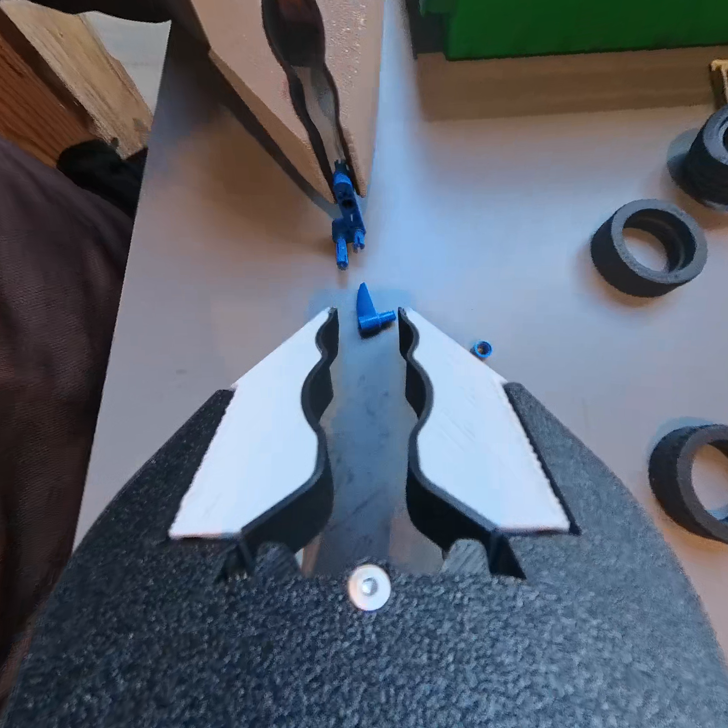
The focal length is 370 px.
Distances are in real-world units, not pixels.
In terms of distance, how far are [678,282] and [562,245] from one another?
0.158ft

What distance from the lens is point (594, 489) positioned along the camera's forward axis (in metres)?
0.07

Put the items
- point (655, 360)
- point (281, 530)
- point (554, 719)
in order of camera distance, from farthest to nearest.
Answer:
point (655, 360) > point (281, 530) > point (554, 719)

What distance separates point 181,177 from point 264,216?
1.87 inches

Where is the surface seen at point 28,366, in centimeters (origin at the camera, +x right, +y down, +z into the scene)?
(-13.7, 0.1, 15.5)

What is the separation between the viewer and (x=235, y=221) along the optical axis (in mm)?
176

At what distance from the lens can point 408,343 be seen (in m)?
0.13

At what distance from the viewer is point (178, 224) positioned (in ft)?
0.58

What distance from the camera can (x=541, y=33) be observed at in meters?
0.18

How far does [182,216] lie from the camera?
0.18m

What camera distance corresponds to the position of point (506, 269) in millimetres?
168

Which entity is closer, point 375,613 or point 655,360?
point 375,613

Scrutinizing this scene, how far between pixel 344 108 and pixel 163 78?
137 millimetres

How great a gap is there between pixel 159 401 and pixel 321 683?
140 millimetres

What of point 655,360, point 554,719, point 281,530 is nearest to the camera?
point 554,719

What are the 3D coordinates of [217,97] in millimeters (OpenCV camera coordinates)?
(-77, -142, 192)

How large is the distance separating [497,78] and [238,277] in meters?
0.17

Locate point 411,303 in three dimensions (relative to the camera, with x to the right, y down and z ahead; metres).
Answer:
(0.022, -0.028, 0.166)

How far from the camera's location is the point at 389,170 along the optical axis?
18.1 centimetres

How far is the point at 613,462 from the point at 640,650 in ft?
0.39

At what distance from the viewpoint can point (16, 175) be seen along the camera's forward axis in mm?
181

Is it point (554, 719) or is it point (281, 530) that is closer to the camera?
point (554, 719)
